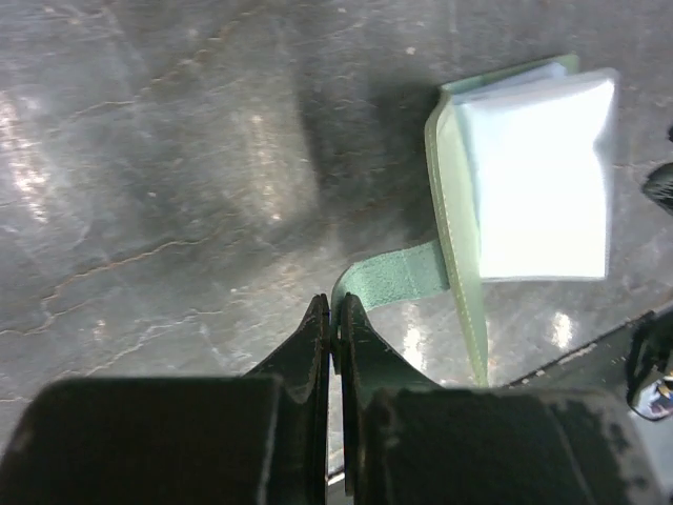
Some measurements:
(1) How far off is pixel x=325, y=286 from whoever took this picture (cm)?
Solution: 19.1
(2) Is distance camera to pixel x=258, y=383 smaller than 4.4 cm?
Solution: Yes.
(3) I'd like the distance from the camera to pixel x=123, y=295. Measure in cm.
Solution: 15.1
